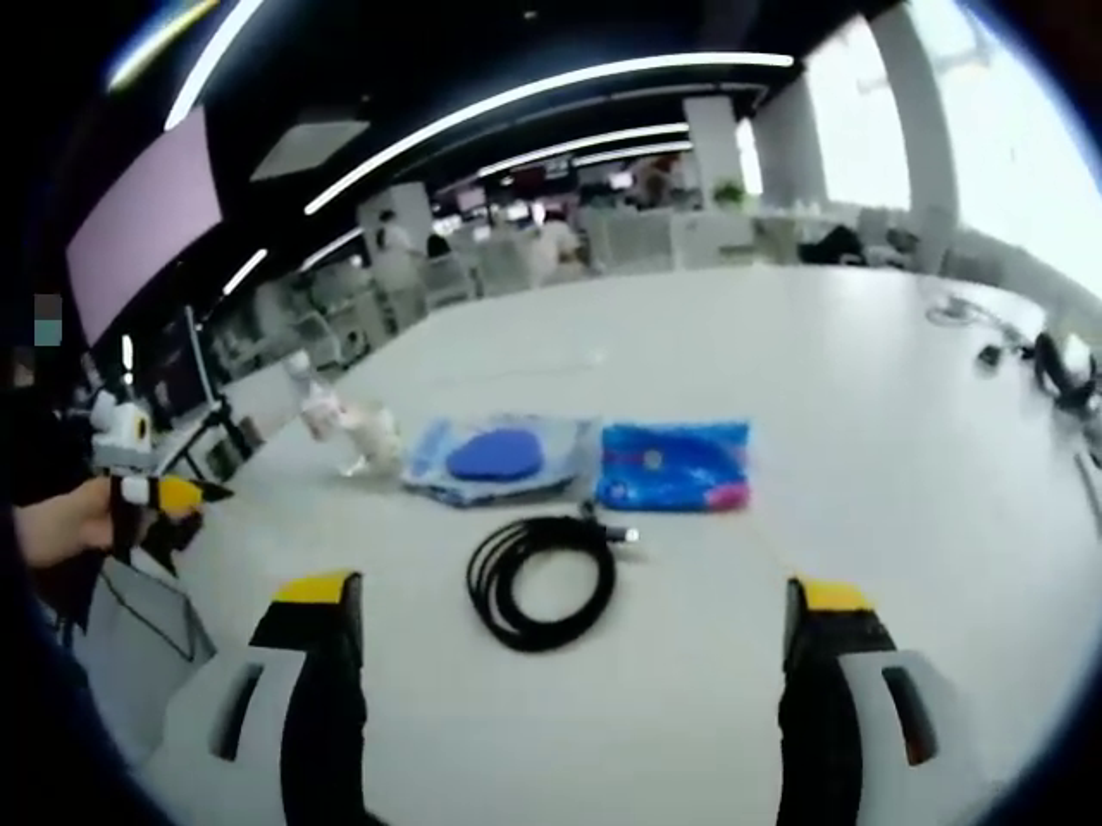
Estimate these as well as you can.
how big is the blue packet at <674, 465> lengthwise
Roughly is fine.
13 cm.
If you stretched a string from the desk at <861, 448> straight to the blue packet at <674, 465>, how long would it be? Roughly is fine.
19 cm.
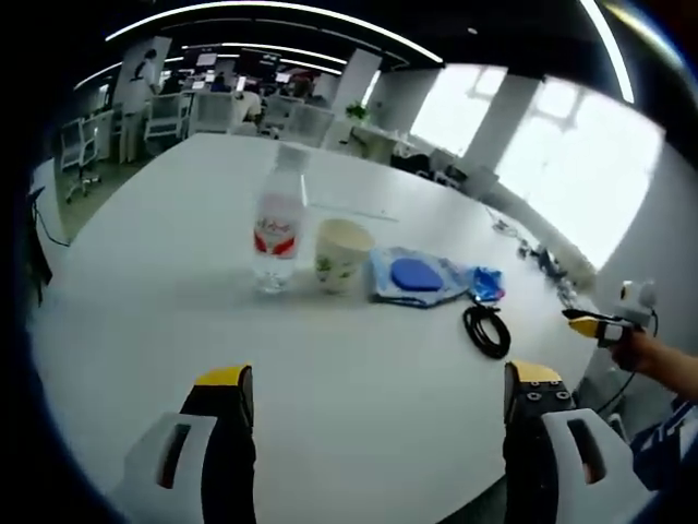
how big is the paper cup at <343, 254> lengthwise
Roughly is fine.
10 cm.
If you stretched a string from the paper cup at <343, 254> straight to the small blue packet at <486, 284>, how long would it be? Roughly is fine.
38 cm.
